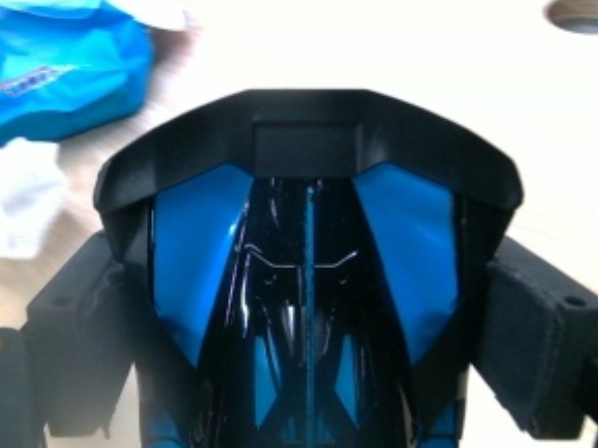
Measure how far point x=221, y=368 and the glossy blue-and-black toy car at pixel x=308, y=287 are from each other.
2 centimeters
What's the depth to point x=354, y=382?
a. 8 centimeters
b. 2 centimeters
c. 4 centimeters
a
distance from camera to point x=435, y=322?
a. 29 centimeters
b. 58 centimeters
c. 15 centimeters
d. 8 centimeters
d
What's the distance to point x=279, y=135 from the camera position?
a. 5 centimeters
b. 7 centimeters
b
Check: the glossy blue-and-black toy car at pixel x=308, y=287 nearer than 16 centimeters to camera?
a. No
b. Yes
b
